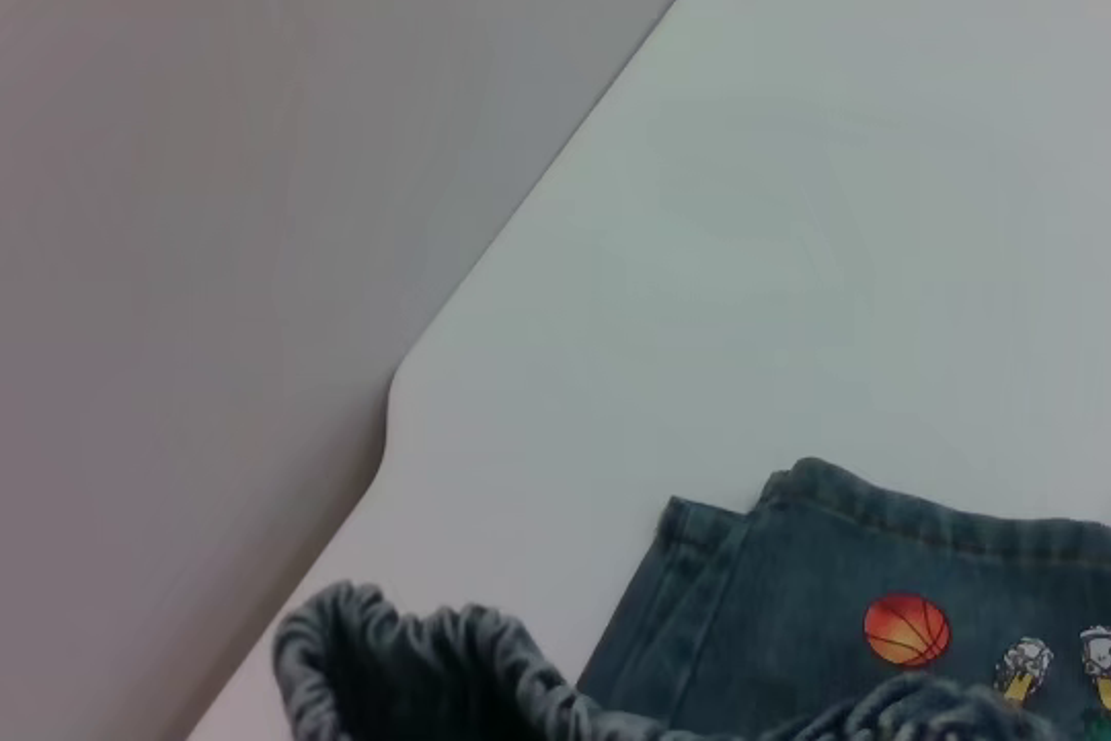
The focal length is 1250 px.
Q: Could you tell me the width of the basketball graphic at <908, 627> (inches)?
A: 1
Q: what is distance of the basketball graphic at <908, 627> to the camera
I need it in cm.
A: 43
